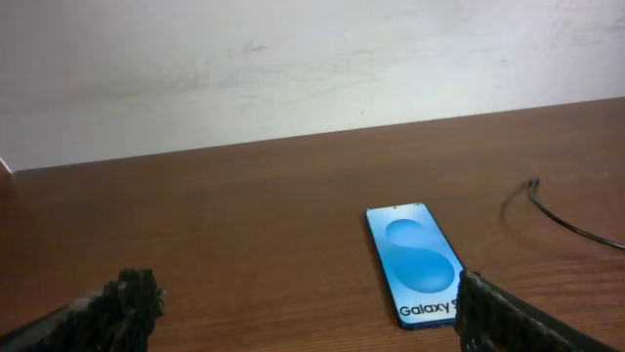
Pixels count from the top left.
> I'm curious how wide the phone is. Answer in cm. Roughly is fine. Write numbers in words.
eight centimetres
